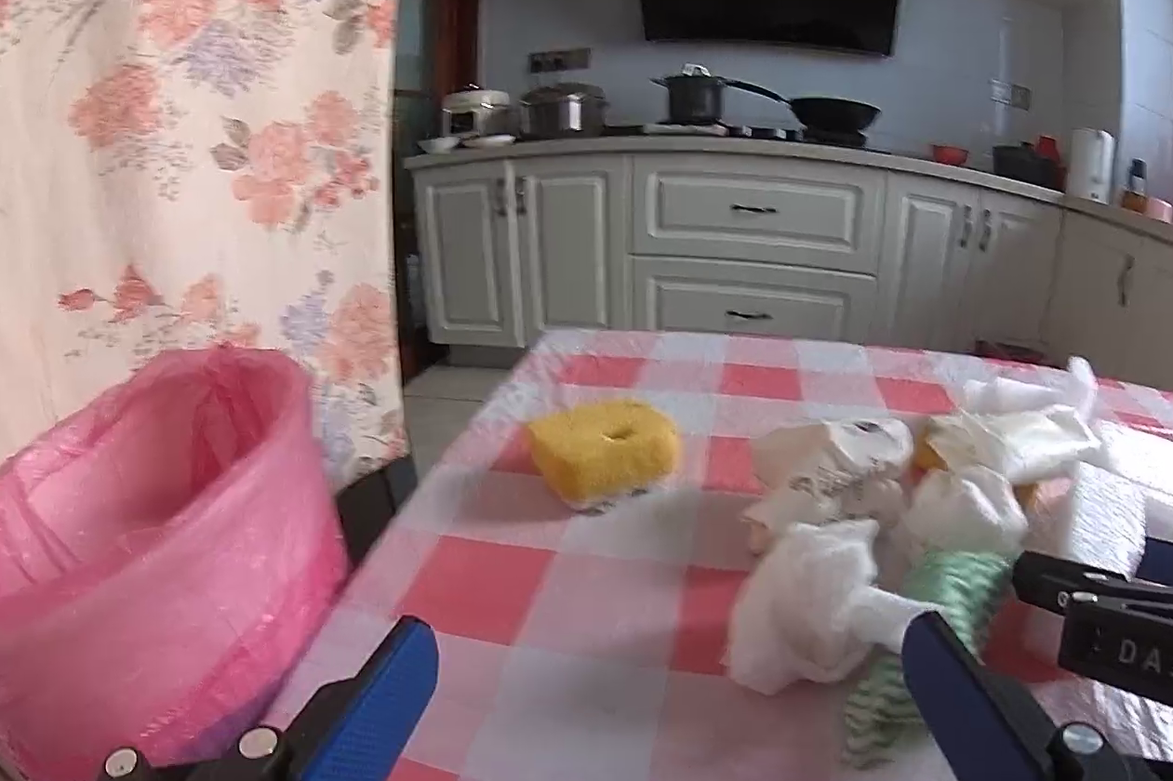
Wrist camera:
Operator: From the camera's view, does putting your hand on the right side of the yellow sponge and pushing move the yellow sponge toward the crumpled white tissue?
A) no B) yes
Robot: A)
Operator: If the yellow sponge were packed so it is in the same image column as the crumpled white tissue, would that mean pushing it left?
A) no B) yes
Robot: A)
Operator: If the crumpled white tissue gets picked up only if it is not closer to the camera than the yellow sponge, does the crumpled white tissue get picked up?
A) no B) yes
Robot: A)
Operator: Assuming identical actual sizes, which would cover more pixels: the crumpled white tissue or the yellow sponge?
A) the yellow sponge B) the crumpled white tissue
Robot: B)
